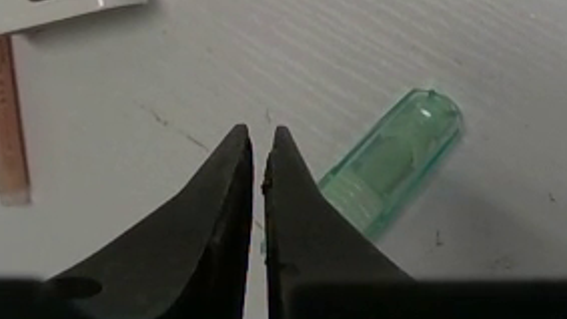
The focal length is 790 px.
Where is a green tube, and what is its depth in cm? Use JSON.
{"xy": [369, 185], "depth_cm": 25.3}
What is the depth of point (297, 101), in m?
0.270
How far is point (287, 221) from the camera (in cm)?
9.8
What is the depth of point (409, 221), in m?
0.261
